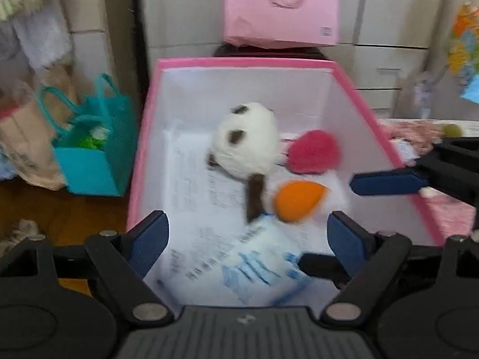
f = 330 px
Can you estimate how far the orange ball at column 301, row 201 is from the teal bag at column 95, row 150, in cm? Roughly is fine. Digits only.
69
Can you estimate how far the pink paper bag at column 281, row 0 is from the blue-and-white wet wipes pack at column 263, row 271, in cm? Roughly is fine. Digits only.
77
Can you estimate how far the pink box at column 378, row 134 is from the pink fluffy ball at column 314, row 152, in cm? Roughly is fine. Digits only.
10
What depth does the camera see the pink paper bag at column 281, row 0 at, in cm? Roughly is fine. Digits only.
84
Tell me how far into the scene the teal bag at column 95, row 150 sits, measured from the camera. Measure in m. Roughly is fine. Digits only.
0.83
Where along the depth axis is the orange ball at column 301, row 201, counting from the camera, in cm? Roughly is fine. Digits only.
30
